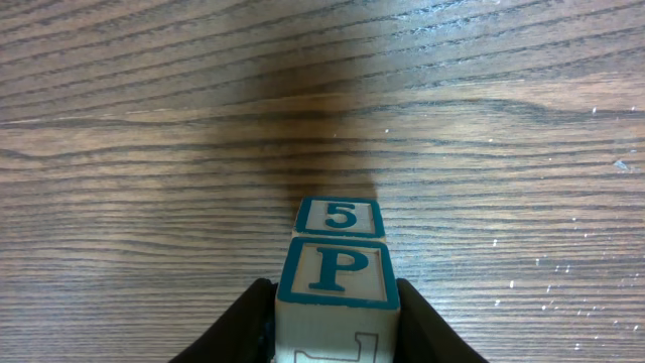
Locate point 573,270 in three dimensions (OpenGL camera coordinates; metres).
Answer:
(0.105, -0.037, -0.135)

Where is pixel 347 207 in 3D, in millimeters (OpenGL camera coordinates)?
(9, -9, -120)

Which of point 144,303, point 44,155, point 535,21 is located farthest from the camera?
point 144,303

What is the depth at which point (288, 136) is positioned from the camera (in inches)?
4.85

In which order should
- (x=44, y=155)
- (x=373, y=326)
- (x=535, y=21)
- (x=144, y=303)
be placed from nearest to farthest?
1. (x=373, y=326)
2. (x=535, y=21)
3. (x=44, y=155)
4. (x=144, y=303)

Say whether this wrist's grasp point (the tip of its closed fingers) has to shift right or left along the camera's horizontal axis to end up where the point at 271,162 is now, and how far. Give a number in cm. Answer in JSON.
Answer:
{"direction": "left", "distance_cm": 1.9}

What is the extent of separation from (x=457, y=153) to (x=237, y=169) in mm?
84

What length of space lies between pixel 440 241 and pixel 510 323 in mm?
55

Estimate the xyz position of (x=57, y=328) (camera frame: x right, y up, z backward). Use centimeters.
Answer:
(-13.6, -7.5, -16.6)

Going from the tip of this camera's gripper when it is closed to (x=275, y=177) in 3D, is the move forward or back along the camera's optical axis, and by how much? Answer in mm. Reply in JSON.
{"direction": "forward", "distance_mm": 34}

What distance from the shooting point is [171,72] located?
11.7 centimetres

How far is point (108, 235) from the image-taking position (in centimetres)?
14.4

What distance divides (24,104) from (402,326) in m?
0.155

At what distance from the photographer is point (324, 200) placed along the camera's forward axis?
0.124 m

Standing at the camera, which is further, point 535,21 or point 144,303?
point 144,303

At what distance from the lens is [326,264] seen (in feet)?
0.289

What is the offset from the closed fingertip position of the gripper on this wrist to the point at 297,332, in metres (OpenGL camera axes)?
(-0.005, -0.001, 0.020)

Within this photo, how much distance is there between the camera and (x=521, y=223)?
13.0cm

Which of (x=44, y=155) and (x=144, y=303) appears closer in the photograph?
(x=44, y=155)

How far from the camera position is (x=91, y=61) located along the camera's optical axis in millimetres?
118

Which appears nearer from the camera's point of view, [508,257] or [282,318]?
[282,318]

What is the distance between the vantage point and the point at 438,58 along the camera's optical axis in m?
0.111

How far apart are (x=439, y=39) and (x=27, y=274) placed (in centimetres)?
20.7

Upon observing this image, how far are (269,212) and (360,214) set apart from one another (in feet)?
0.131

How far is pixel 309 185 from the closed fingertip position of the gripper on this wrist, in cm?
4.7

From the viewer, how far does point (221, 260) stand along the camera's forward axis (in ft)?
0.475

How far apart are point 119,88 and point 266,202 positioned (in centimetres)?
6.9
